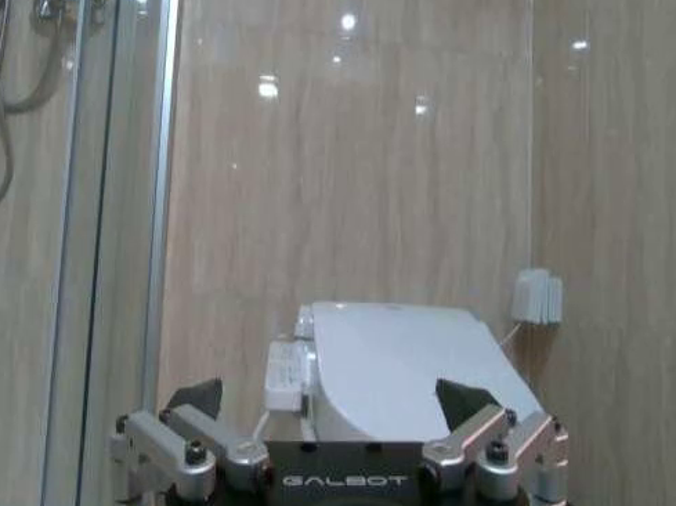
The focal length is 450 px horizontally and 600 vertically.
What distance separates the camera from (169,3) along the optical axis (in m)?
1.247

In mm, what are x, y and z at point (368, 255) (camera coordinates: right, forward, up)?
(86, 1335, -3)

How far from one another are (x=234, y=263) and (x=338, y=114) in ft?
1.492

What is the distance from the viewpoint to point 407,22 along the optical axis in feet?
4.621

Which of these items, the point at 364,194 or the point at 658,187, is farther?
the point at 364,194

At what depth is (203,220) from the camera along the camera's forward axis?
125.8 cm

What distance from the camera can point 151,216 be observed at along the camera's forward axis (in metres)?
1.228

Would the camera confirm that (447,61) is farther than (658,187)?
Yes

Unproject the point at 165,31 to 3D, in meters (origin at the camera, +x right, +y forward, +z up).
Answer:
(-0.498, 1.247, 0.479)

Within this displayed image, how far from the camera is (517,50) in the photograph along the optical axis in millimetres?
1466

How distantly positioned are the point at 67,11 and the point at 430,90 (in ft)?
3.541

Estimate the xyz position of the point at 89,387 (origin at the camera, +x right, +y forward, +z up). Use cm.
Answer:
(-46.0, 79.7, -18.6)

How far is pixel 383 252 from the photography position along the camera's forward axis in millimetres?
1343

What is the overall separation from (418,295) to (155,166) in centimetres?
80.9

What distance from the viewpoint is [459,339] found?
0.948 metres

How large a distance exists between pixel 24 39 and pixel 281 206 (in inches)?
32.01

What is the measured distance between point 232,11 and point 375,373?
94.6 centimetres

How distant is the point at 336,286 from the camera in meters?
1.311

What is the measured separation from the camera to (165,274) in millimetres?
1233

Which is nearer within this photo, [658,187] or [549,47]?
[658,187]

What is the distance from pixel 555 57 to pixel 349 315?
0.892m
